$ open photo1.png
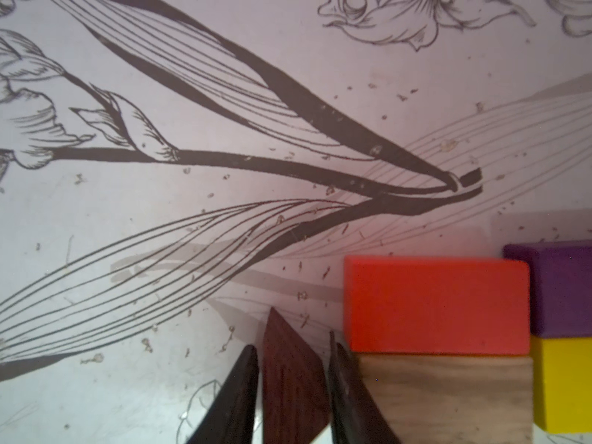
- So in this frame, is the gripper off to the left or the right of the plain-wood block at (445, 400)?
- Left
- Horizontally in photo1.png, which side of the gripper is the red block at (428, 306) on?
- Right
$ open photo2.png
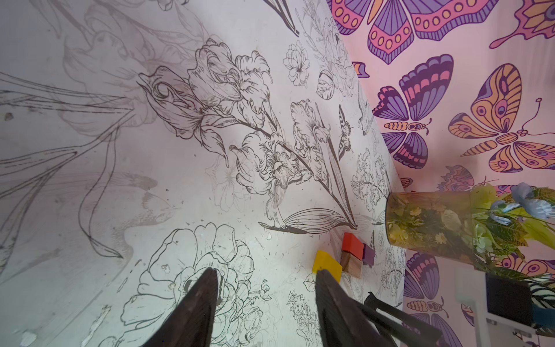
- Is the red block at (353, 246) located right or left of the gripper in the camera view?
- Right
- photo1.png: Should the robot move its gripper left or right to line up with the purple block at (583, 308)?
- Right
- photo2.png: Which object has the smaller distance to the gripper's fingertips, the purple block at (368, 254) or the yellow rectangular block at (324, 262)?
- The yellow rectangular block
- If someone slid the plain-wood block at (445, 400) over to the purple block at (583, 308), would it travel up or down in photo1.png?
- Up
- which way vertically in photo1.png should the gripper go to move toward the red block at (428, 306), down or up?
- Up
